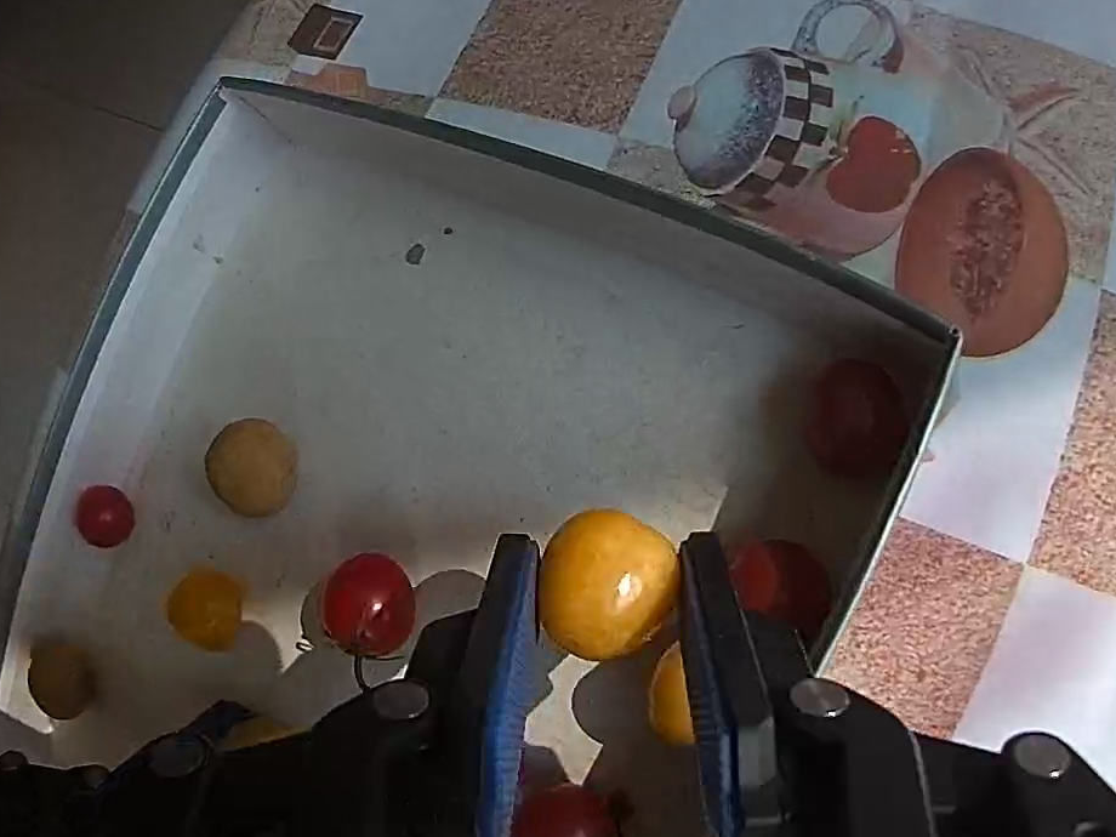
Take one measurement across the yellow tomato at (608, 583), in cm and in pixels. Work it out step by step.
True span ≈ 2.5 cm
Edge pixels: (608, 510), (608, 660)
Apparent span = 660 - 510 = 150 px
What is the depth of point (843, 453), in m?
0.14
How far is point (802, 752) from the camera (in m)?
0.07
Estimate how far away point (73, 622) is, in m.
0.20
